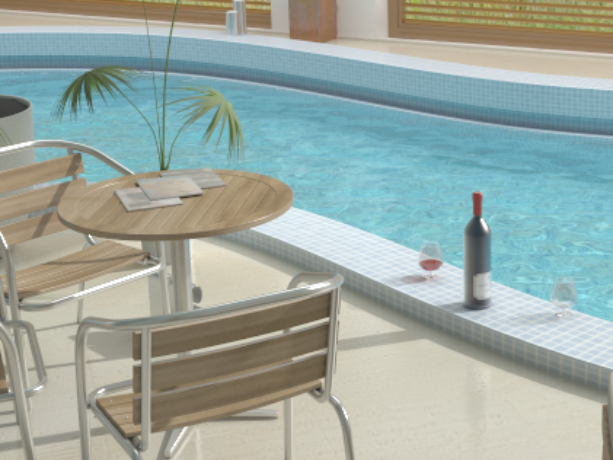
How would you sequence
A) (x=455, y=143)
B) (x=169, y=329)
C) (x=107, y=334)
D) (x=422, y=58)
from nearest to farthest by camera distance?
(x=169, y=329), (x=107, y=334), (x=455, y=143), (x=422, y=58)

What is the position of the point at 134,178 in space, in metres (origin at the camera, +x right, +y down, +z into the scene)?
(-0.55, -0.17, 4.24)

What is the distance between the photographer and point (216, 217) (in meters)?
3.80

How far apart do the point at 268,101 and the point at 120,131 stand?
4.37ft

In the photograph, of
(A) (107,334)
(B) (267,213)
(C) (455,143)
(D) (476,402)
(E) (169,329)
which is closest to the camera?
(E) (169,329)

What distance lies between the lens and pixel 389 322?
489 cm

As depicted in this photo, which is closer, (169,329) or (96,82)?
(169,329)

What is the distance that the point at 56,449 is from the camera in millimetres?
4057

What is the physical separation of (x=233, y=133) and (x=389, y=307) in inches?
37.8

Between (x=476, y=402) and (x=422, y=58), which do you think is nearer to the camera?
(x=476, y=402)

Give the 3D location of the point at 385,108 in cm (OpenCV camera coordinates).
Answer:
(59, -91, 964)

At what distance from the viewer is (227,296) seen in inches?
206

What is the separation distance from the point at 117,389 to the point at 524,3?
779 centimetres

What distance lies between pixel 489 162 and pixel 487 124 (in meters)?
1.02

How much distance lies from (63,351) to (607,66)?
6.04 meters

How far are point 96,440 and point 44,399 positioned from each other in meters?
0.38

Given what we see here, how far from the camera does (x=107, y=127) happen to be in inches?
367

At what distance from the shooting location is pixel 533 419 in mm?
4054

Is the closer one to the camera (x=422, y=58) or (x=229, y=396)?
(x=229, y=396)

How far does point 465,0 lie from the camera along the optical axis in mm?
10968

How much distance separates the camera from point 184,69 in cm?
1121

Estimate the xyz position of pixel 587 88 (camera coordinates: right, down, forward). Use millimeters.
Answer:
(1885, -952, 8515)

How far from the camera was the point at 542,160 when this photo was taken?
8.04 metres
